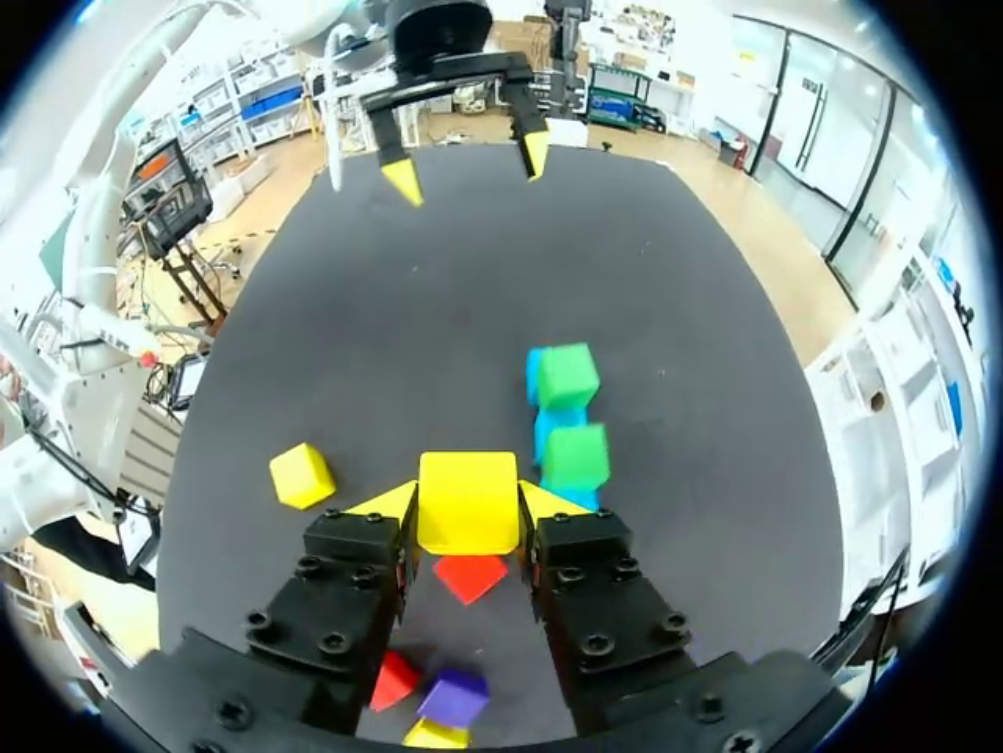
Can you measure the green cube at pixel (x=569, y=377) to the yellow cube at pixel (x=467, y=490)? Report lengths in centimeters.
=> Somewhere around 10.9 centimeters.
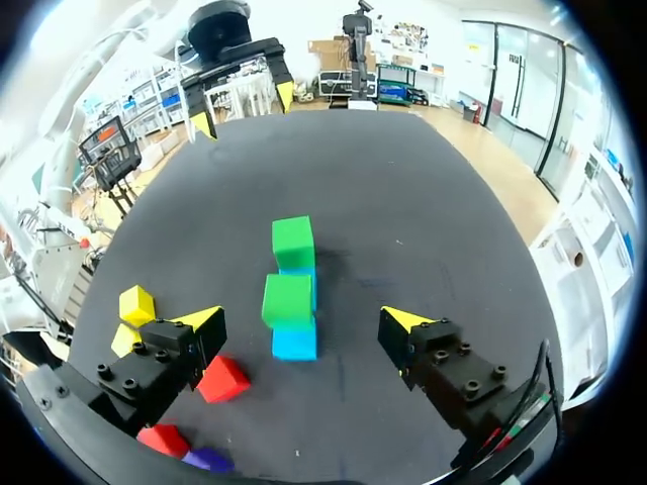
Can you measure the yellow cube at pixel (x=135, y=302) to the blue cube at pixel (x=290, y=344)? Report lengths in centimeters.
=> Somewhere around 16.2 centimeters.
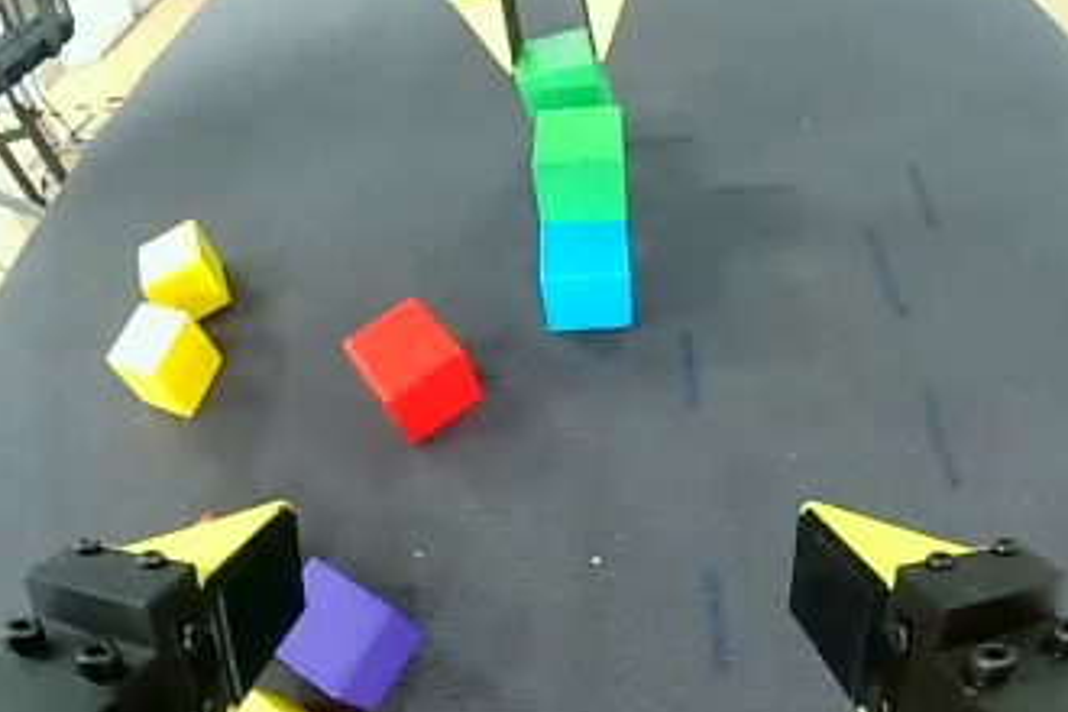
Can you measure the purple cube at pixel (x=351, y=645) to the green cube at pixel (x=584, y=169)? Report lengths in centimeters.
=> Somewhere around 15.9 centimeters.
